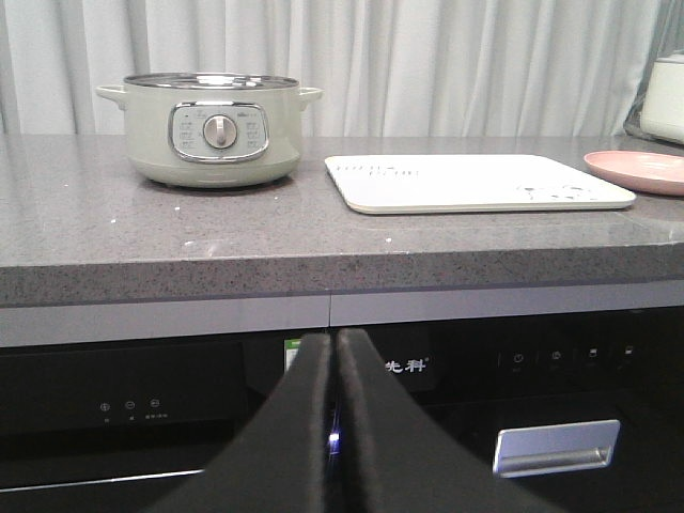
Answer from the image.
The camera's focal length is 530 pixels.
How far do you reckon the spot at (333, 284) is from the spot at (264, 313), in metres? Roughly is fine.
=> about 0.08 metres
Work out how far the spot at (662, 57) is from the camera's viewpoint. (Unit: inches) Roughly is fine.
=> about 45 inches
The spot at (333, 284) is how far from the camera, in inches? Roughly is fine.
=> about 21 inches
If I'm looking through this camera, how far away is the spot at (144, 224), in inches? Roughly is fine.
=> about 23 inches
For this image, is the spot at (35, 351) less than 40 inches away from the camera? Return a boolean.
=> true
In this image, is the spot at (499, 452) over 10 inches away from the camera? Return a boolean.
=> true
